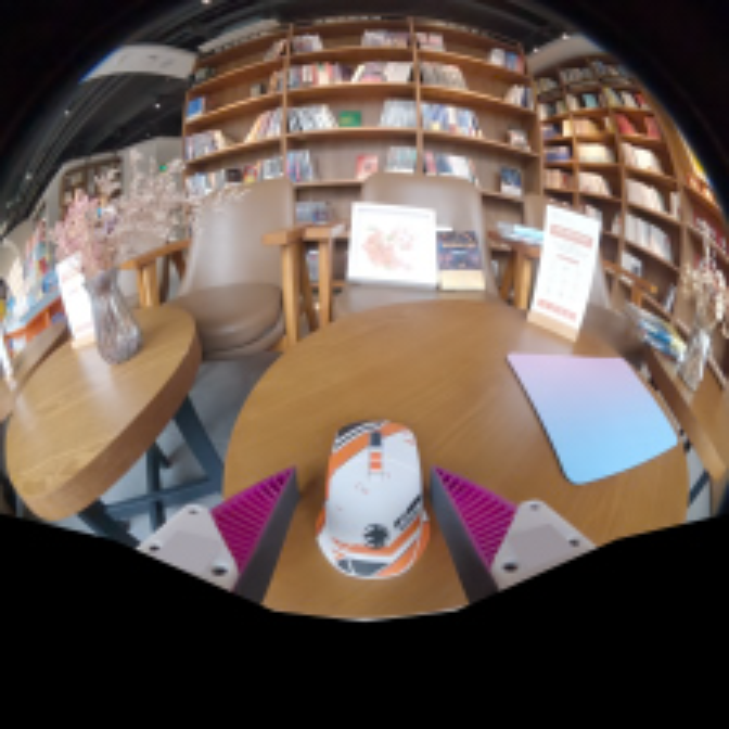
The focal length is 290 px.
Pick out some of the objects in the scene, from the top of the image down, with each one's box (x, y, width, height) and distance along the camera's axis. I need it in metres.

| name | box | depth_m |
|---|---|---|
| dark book | [501, 166, 23, 29] | 1.466 |
| brown leather chair | [335, 172, 163, 147] | 0.864 |
| brown leather chair | [169, 179, 127, 182] | 0.941 |
| white framed picture | [348, 202, 91, 88] | 0.864 |
| white sign stand | [527, 205, 75, 137] | 0.333 |
| dark book | [436, 231, 49, 59] | 0.846 |

